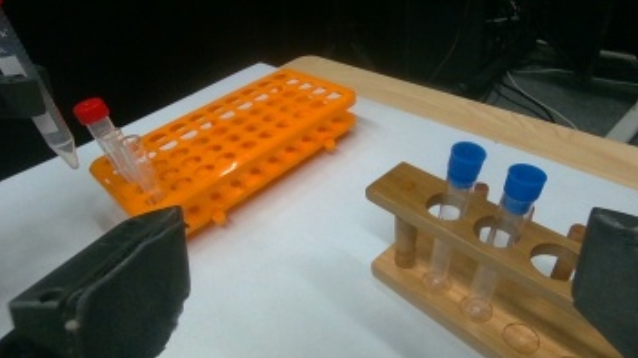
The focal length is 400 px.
**If I tell someone to run a cable straight from the camera to one object, which needs more cable, the red cap @ (89, 109) or the ribbed blue plastic cap @ (466, 155)?**
The red cap

**In this photo, which way should my eyes move to go from the red cap @ (89, 109) to the ribbed blue plastic cap @ (466, 155), left or right?**
Right

**Which horizontal direction in the camera image points from the red cap @ (89, 109) toward the ribbed blue plastic cap @ (466, 155): right or left?**
Right

